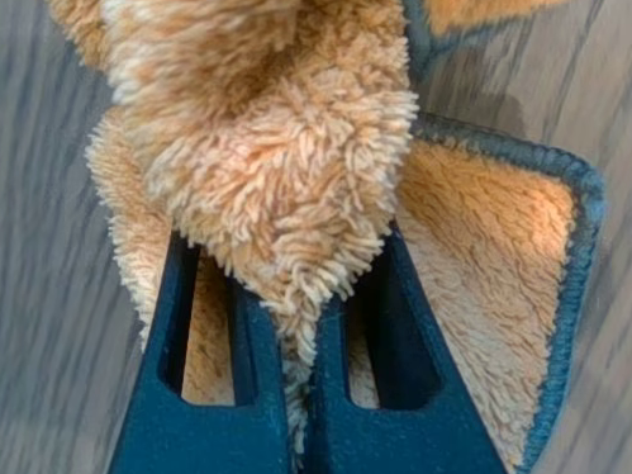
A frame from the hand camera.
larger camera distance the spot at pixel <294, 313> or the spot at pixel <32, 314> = The spot at pixel <32, 314>
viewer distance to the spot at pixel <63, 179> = 176 mm
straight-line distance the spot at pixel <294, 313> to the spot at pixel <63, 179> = 97 mm
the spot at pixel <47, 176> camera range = 176 mm
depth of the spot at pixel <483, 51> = 162 mm
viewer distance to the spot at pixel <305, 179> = 95 mm
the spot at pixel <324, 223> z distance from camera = 98 mm
